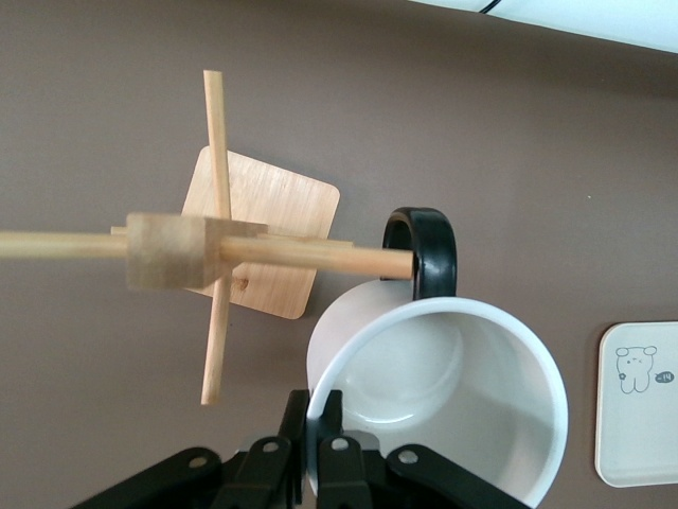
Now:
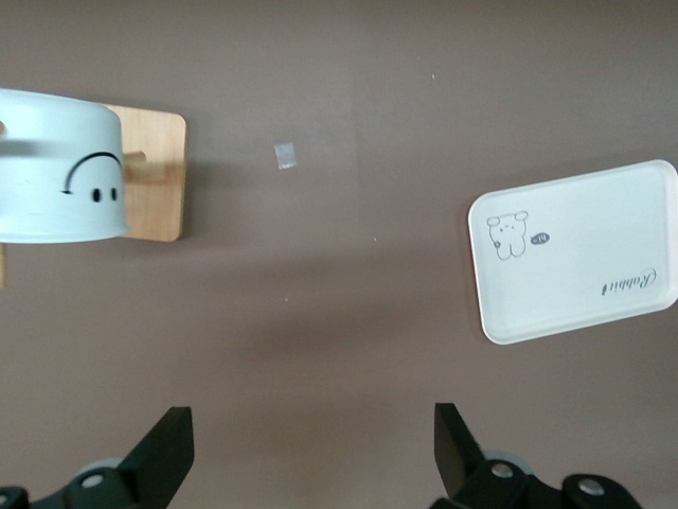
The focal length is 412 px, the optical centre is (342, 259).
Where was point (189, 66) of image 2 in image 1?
[354, 138]
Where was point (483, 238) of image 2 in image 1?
[610, 367]
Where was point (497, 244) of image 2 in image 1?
[622, 376]
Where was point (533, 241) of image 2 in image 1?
[657, 378]
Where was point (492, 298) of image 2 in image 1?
[608, 433]
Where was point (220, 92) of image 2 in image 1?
[380, 171]
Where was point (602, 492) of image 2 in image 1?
on the gripper
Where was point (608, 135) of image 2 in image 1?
out of view
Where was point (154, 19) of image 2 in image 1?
[329, 85]
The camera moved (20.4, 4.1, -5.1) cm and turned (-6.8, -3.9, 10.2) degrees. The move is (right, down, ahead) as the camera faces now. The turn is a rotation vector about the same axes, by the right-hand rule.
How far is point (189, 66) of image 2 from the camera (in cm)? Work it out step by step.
Same point in image 1: (354, 138)
Lens distortion: small
Corrected for the turn = (354, 138) rotated by (6.8, 3.9, -10.2) degrees = (356, 80)
Shift in x = 356 - 189 = 167 px
Pixels from centre = 356 - 342 = 14 px
Depth = (focal length * move right - pixels from centre * move ahead) / shift = (412 * 20.4 - 14 * (-5.1)) / 167 = (8404.8 - (-71.4)) / 167 = 8476.2 / 167 = 50.8 cm
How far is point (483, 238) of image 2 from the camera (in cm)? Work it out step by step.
Same point in image 1: (610, 367)
Lens distortion: small
Corrected for the turn = (610, 367) rotated by (6.8, 3.9, -10.2) degrees = (658, 268)
Shift in x = 658 - 483 = 175 px
Pixels from centre = 658 - 342 = 316 px
Depth = (focal length * move right - pixels from centre * move ahead) / shift = (412 * 20.4 - 316 * (-5.1)) / 175 = (8404.8 - (-1611.6)) / 175 = 10016.4 / 175 = 57.2 cm
